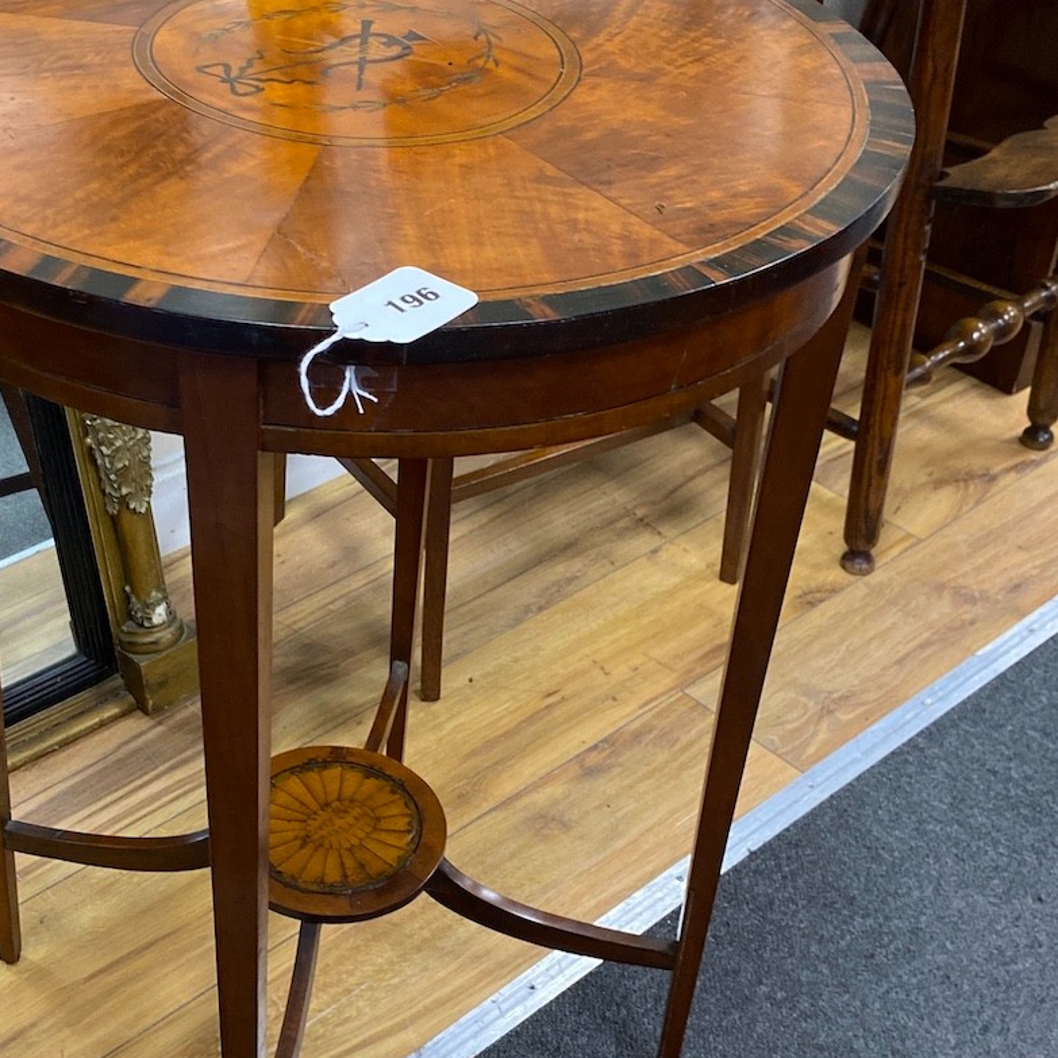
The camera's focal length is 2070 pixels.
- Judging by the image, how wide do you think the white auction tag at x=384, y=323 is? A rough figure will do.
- Just about 3 cm.
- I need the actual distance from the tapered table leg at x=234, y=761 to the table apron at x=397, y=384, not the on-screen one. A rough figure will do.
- It's about 27 cm.
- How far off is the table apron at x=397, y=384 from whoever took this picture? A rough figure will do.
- 105 cm, roughly.
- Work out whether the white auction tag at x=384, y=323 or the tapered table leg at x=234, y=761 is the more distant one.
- The more distant is the tapered table leg.
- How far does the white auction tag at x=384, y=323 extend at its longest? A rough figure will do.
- It's 9 cm long.
